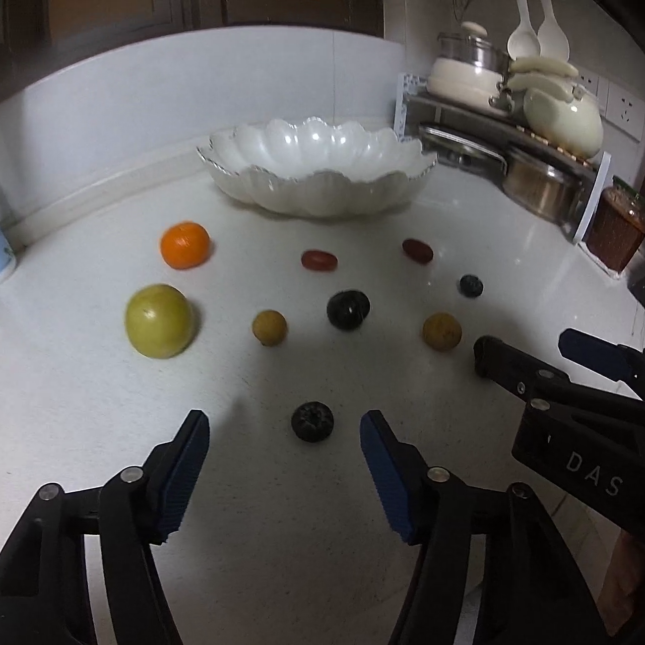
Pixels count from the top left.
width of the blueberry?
~22 mm.
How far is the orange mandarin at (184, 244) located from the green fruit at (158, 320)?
~96 mm.
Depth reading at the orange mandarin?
~241 mm.
